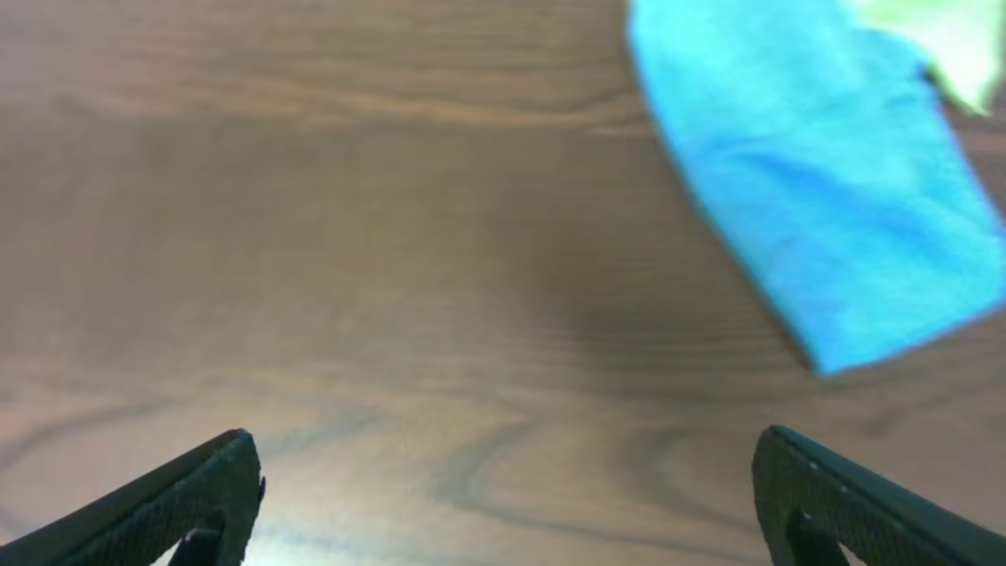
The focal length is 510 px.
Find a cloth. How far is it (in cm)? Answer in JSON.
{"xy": [808, 135], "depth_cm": 30.5}
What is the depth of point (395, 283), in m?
0.289
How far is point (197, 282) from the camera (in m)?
0.287
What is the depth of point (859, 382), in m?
0.273
